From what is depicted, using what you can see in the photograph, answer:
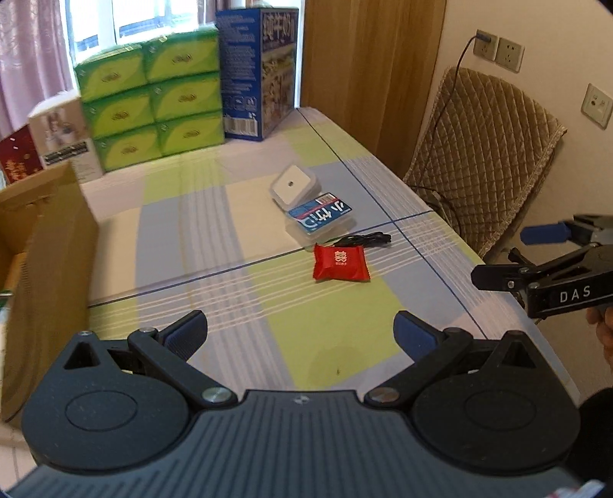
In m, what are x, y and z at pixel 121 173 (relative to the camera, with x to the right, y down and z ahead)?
(-0.356, -0.138, 0.474)

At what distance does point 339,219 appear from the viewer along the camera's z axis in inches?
14.35

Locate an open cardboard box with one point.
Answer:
[46, 245]

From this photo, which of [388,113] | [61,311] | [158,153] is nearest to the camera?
[61,311]

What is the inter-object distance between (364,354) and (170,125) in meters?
0.500

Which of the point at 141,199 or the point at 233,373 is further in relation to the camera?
the point at 141,199

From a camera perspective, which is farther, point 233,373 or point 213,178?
point 213,178

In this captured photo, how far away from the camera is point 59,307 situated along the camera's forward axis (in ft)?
0.682

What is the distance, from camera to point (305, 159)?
514 millimetres

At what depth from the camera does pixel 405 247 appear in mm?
375

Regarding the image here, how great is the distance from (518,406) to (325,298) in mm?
273

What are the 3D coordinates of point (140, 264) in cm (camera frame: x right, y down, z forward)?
(-20.9, 2.8, 33.1)

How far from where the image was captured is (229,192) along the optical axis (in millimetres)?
440

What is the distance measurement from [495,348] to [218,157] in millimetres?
529

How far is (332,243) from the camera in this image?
37.0cm

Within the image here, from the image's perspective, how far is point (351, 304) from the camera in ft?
1.021

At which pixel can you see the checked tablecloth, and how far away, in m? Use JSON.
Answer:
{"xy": [238, 238], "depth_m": 0.373}

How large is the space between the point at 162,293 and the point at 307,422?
0.304m

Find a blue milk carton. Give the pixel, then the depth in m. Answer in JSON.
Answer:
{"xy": [261, 73], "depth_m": 0.455}

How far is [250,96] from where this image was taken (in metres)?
0.487
